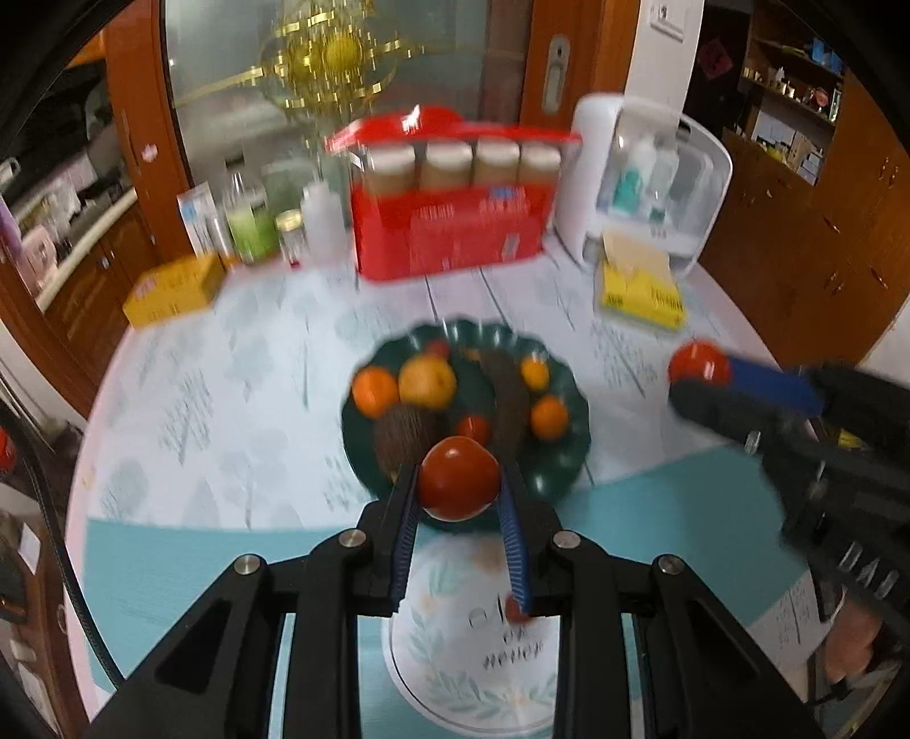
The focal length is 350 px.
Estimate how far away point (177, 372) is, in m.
0.37
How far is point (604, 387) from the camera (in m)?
0.39
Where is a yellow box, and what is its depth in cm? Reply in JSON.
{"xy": [185, 286], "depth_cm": 40.5}
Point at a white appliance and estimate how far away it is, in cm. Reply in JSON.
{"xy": [595, 198], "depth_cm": 41.4}
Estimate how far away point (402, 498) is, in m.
0.10
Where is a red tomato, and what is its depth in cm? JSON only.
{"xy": [459, 476], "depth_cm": 11.1}
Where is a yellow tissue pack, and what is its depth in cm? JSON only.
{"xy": [636, 283], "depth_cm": 41.6}
